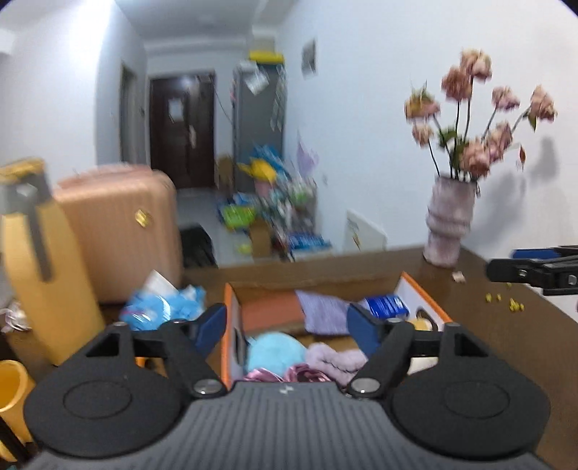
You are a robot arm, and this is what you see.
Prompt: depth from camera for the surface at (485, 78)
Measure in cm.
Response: 37.8cm from the camera.

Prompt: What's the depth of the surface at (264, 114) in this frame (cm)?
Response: About 278.5cm from the camera.

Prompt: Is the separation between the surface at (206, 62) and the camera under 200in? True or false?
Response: True

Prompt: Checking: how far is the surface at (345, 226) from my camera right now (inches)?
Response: Close to 66.9in.

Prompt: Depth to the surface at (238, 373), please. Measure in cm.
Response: It's roughly 30.2cm from the lens.

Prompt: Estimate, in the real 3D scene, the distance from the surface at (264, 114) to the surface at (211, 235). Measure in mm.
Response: Roughly 1465mm.

